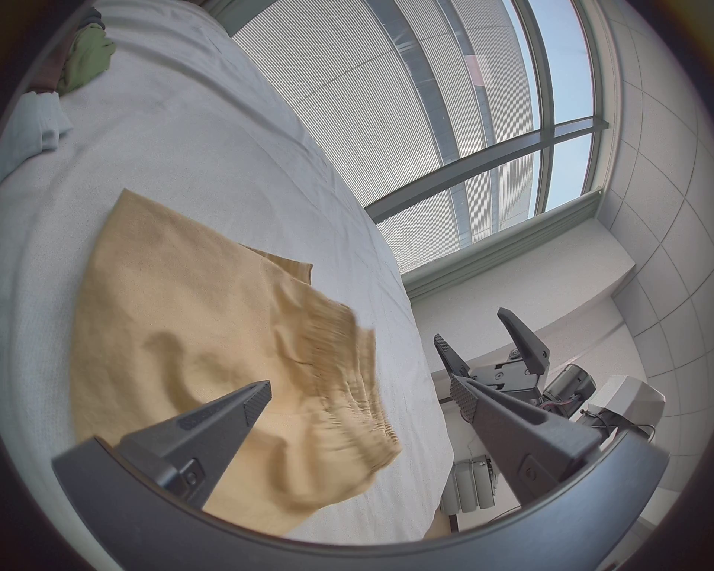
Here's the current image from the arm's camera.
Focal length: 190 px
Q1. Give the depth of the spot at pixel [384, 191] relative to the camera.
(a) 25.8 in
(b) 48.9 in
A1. (b)

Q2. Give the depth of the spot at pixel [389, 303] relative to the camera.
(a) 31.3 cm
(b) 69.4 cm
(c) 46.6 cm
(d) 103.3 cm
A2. (b)

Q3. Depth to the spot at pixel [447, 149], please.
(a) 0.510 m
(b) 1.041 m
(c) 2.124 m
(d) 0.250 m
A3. (b)

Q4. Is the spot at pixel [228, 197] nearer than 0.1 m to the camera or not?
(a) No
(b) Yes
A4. (a)

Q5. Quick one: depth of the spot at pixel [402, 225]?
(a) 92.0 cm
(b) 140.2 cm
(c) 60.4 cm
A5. (b)

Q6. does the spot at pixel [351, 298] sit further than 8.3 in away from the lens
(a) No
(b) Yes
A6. (b)

